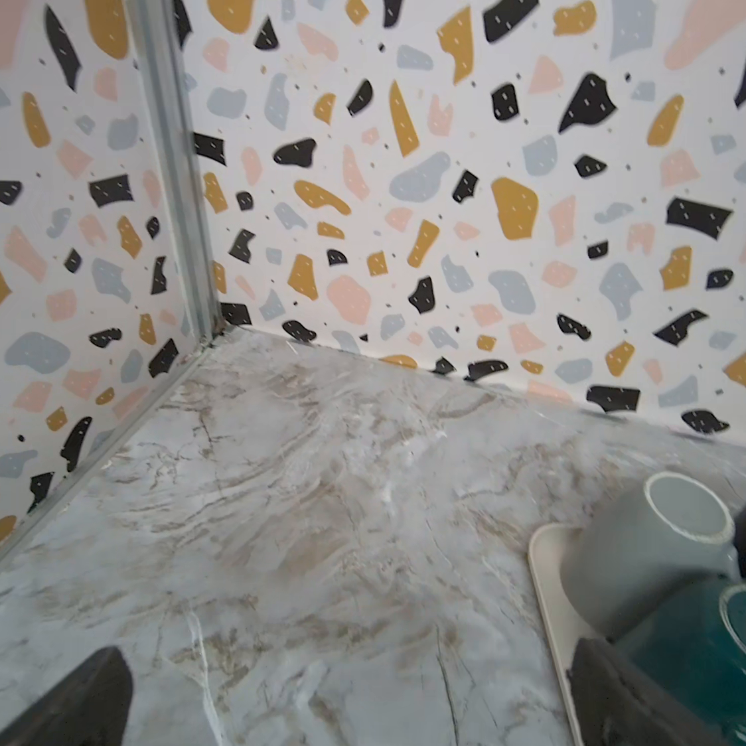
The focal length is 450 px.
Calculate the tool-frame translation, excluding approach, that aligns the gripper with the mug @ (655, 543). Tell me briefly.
You'd move 18.4 cm right and 10.0 cm down.
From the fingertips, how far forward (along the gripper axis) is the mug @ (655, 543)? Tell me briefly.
The mug @ (655, 543) is 14.7 cm ahead.
